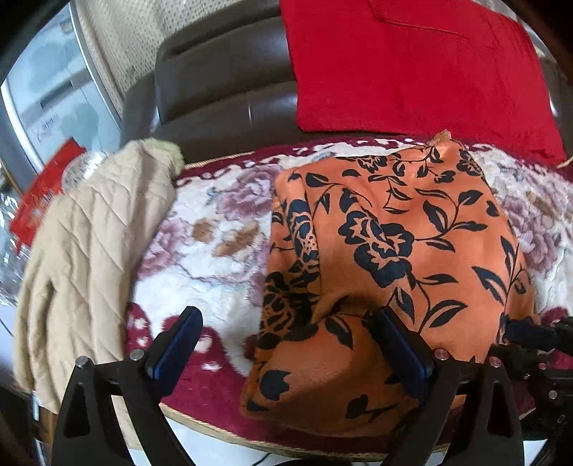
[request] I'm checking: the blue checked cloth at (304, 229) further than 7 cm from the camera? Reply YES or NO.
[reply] No blue checked cloth in view, so I can't say.
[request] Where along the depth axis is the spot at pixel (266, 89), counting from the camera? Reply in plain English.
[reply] 40.2 cm from the camera.
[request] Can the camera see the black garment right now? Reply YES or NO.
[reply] NO.
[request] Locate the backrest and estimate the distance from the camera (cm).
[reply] (222, 89), 44.0 cm
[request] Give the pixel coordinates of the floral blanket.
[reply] (214, 244)
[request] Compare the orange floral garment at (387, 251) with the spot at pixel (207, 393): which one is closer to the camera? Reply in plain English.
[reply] Closer: the orange floral garment at (387, 251)
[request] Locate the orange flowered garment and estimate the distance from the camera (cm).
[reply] (394, 233), 14.9 cm
